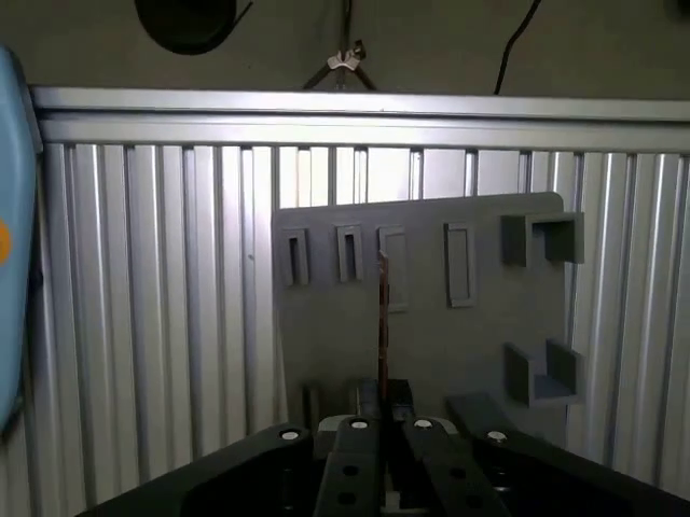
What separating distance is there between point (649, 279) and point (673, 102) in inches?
5.05

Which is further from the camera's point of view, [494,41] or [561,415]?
[494,41]

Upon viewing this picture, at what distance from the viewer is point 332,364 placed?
304 millimetres

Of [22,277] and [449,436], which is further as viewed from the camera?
[22,277]

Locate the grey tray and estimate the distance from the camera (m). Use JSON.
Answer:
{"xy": [431, 345], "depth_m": 0.306}

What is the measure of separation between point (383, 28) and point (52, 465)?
1.094 metres

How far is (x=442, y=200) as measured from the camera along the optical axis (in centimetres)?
29.6

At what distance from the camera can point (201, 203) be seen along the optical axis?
29.5 cm

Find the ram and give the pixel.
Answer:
[383, 324]

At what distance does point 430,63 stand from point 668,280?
3.012 ft

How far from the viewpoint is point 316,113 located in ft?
0.960

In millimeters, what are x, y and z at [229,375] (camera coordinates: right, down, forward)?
(-85, 81, 308)

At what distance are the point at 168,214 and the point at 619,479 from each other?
0.284 m

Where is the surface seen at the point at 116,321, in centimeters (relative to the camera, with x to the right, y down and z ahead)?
(-16.2, 4.1, 29.9)

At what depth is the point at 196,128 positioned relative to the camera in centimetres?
28.9

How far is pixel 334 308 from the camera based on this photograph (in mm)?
299

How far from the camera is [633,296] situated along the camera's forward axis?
0.317 meters

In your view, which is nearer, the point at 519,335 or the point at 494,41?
the point at 519,335

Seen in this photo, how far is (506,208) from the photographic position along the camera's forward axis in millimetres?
299
